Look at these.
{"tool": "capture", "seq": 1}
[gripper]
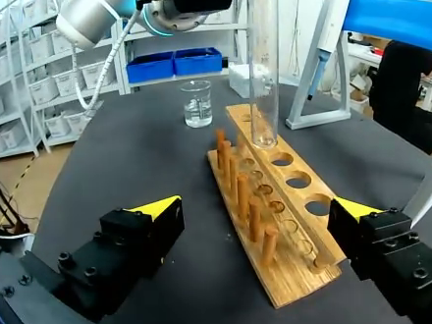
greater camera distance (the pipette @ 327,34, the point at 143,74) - The point at 143,74.
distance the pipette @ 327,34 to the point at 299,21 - 2499mm.
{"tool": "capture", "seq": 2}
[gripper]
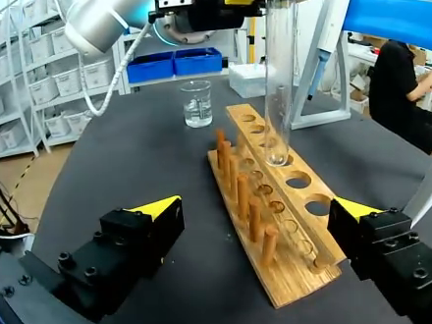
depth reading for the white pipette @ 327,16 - 223mm.
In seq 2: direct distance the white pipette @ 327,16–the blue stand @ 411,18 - 139mm.
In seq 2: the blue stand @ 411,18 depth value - 113mm.
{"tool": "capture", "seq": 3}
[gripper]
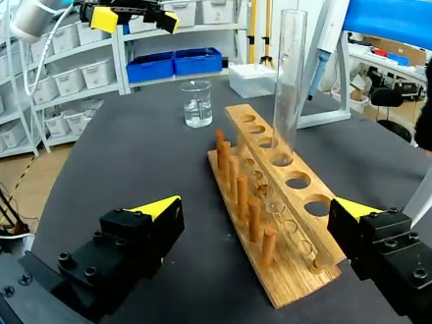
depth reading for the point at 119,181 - 305mm.
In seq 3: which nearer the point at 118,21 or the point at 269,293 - The point at 269,293.
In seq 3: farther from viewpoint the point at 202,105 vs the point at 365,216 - The point at 202,105.
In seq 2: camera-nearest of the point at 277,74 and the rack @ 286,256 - The point at 277,74.
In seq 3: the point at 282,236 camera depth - 194mm.
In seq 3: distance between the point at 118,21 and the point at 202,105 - 226mm.
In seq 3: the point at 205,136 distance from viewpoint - 393mm.
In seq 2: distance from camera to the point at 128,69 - 1517mm.
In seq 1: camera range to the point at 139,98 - 607mm.
